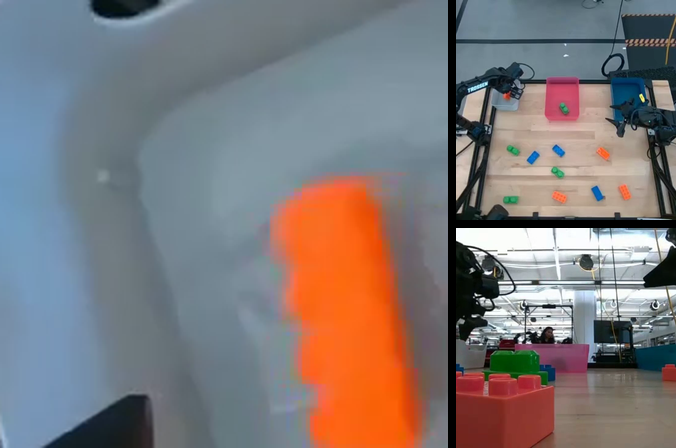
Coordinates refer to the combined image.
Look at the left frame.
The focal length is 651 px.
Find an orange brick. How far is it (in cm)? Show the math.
Pixel: (348, 344)
Endpoints: (300, 330), (403, 310)
Span in the image = sqrt((403 - 300)**2 + (330 - 310)**2) = 105 px
Actual span ~ 2.6 cm
Depth = focal length * actual span / span in the image = 651 * 2.6 / 105 = 16.1 cm
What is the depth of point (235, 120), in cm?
19.5
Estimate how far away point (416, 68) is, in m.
0.177
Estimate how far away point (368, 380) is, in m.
0.159
